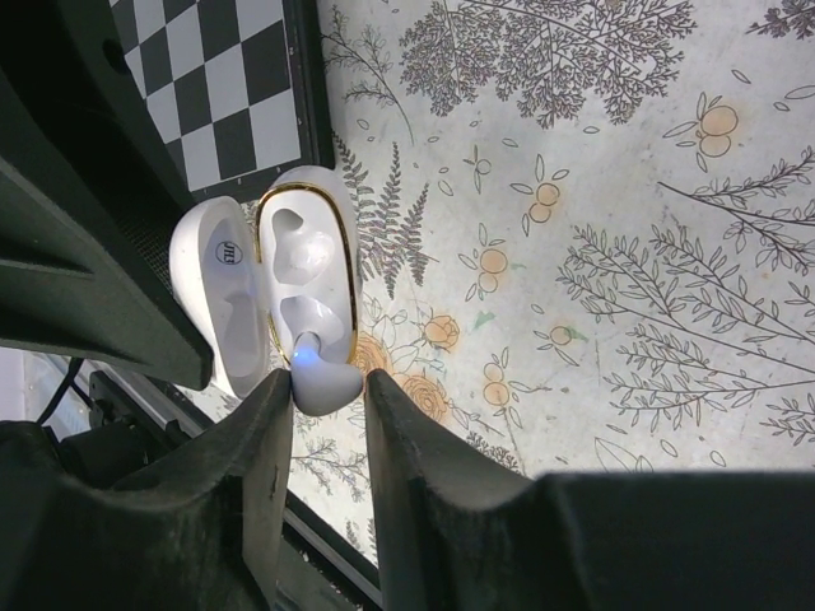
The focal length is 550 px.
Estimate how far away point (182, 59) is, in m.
0.343
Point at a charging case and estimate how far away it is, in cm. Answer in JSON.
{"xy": [264, 283], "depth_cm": 14.0}
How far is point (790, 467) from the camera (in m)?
0.183
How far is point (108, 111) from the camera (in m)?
0.137
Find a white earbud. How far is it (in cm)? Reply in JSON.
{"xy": [327, 382], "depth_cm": 13.6}
